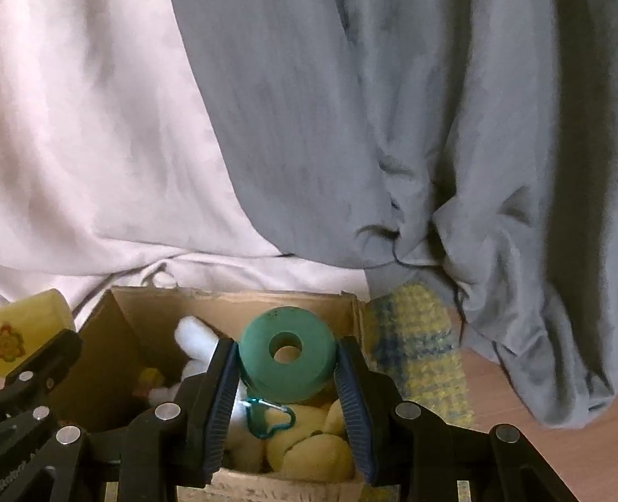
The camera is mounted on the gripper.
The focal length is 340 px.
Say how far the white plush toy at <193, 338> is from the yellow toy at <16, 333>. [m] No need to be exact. 0.15m
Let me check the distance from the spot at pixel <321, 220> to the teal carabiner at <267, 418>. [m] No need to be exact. 0.21m
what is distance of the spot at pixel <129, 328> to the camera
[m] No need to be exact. 0.31m
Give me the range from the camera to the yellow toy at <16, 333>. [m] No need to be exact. 0.12m
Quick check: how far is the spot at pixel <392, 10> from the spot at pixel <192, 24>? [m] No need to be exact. 0.19m
